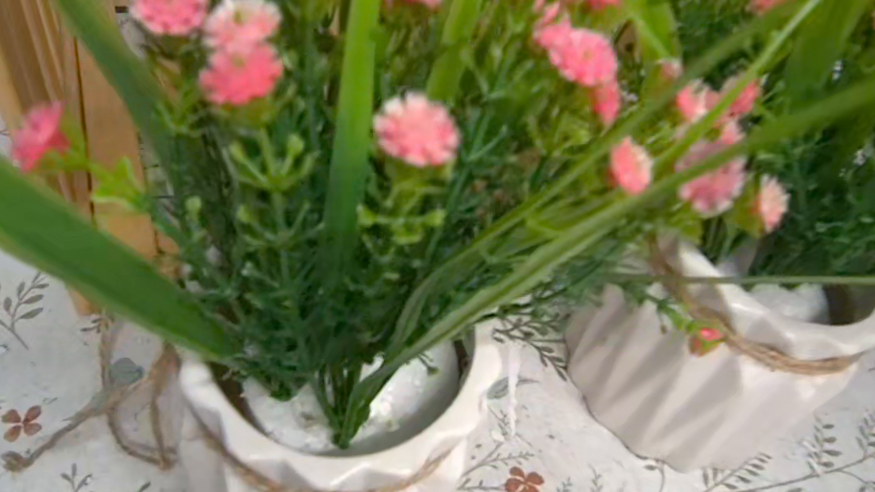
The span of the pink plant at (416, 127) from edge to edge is 1.0 cm.
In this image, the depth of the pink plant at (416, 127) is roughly 7.4 cm.
